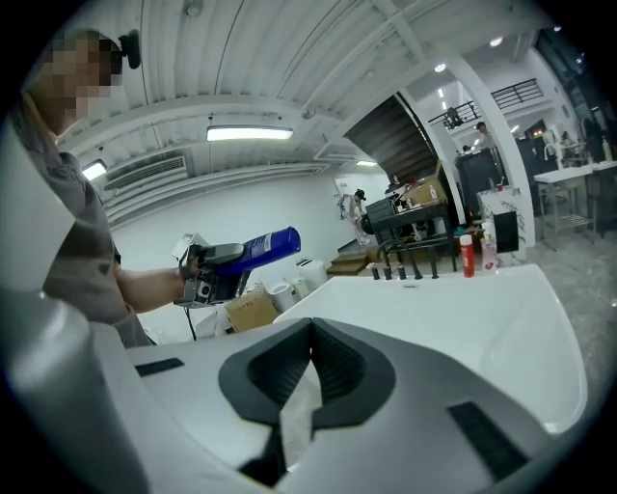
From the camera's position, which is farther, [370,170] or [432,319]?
[370,170]

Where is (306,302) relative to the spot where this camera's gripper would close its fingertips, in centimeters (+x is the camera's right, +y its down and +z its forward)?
(-3.0, 40.6, 104.6)

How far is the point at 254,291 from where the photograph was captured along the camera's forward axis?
1791mm

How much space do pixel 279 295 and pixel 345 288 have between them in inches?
51.88

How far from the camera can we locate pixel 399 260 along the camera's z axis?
230.9 centimetres

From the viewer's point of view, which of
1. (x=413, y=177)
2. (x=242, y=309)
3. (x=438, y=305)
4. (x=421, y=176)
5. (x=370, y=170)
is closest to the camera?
(x=438, y=305)

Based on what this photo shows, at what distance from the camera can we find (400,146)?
8.252ft

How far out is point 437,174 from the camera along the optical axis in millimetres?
1513

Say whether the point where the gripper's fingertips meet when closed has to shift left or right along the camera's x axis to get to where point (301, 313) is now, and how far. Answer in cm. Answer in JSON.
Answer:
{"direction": "left", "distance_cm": 6.7}

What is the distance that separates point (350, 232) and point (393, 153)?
2343mm

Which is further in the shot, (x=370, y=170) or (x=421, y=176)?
(x=370, y=170)

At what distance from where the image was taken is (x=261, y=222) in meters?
2.813

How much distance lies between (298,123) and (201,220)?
7.794 ft

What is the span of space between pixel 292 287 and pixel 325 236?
1.648 metres

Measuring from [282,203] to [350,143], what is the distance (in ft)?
6.865

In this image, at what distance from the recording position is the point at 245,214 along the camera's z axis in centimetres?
265.8

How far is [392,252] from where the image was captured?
2072 millimetres

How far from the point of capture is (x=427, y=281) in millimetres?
690

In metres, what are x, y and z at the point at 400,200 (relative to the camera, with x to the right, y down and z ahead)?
(1.424, -0.737, 2.036)

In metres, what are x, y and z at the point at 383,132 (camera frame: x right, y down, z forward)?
(1.488, -2.338, 2.350)

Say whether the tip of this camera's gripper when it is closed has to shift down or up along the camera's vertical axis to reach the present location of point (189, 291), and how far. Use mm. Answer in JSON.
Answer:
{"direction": "down", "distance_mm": 30}

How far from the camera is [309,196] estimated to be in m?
3.552

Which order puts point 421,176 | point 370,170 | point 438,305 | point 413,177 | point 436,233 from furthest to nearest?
point 370,170 > point 413,177 > point 421,176 > point 436,233 > point 438,305

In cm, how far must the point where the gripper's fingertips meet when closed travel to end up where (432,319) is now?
100.8

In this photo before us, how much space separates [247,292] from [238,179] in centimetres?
213.4

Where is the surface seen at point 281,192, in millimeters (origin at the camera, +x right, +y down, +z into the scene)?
(-665, -1223, 3132)
